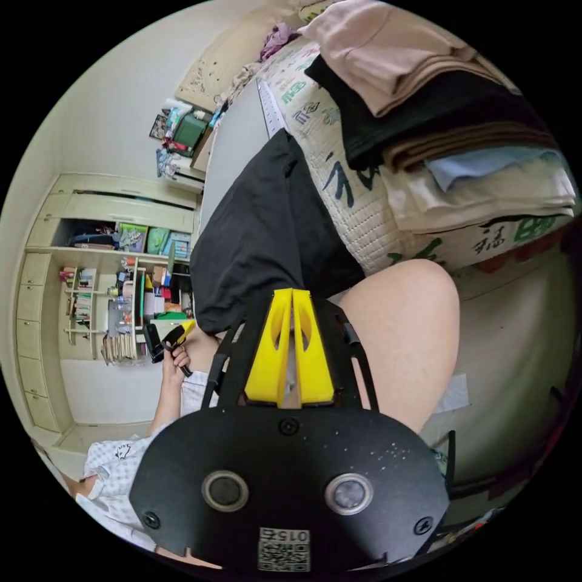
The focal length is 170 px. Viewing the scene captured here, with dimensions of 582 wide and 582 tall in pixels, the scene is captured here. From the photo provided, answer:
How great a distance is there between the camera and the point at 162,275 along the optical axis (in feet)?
6.074

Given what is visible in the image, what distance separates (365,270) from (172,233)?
8.833 feet

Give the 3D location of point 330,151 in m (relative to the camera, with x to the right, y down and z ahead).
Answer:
(0.060, -0.205, 0.193)

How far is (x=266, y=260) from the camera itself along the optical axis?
24.9 cm

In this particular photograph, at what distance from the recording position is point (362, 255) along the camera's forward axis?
202 millimetres

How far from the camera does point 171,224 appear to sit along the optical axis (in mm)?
1989

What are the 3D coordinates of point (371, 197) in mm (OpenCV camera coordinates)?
(92, -106, 159)

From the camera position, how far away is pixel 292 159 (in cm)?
22.4

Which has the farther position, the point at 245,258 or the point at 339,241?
the point at 245,258

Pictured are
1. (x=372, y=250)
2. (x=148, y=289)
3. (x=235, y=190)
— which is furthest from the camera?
(x=148, y=289)

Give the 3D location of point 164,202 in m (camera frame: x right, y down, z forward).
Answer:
(-1.857, -1.348, 1.919)

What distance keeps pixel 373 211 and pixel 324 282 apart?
115mm

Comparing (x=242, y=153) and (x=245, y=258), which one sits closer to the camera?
(x=245, y=258)

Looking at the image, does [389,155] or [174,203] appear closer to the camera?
[389,155]

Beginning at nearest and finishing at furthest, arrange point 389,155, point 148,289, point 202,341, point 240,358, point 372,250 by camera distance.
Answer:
point 240,358 < point 389,155 < point 372,250 < point 202,341 < point 148,289

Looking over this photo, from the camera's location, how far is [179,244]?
2111 millimetres

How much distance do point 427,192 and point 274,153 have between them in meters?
0.259

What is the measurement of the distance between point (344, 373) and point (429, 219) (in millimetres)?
166

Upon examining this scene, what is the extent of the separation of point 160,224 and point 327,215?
2.637m

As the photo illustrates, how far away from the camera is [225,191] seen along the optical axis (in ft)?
1.416

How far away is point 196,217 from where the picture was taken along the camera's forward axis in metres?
2.295

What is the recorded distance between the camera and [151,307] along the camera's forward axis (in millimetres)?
1829

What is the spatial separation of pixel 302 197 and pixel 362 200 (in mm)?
87
